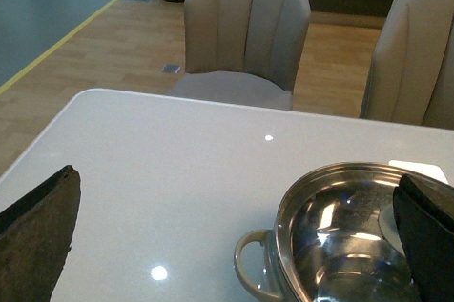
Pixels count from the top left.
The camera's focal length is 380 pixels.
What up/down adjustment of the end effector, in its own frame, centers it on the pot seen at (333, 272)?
down by 0.304 meters

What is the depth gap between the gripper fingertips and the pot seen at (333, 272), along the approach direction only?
0.192 meters

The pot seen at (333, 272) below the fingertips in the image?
yes

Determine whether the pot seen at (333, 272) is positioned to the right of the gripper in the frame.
yes

